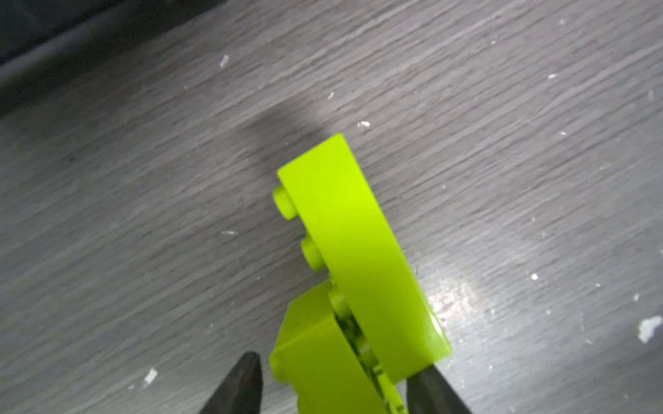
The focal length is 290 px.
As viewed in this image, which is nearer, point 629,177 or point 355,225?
point 355,225

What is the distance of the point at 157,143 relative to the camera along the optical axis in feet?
0.345

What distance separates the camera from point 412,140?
0.106m

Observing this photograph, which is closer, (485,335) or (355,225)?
(355,225)

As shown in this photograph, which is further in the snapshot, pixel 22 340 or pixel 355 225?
pixel 22 340

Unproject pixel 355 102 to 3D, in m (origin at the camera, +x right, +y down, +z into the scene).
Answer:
(0.009, -0.035, 0.105)

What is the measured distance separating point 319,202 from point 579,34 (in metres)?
0.111

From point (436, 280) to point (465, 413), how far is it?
4.8cm

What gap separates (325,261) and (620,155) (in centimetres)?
11.6

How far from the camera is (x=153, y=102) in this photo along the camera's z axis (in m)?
0.104

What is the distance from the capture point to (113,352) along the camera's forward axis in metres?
0.112

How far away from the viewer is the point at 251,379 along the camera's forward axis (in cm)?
8.4

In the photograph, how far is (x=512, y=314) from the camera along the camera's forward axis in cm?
11.3

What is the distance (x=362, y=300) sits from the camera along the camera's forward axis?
0.254ft

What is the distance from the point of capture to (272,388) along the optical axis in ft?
0.375

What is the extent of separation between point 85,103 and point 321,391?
12.0 centimetres

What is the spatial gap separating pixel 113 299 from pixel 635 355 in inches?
7.95

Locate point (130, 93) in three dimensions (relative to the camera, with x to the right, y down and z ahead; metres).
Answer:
(-0.071, -0.038, 0.103)

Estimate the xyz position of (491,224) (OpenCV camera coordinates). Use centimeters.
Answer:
(6.0, 0.6, 10.9)

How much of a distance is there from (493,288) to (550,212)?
3.4 centimetres

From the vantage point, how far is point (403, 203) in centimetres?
10.8
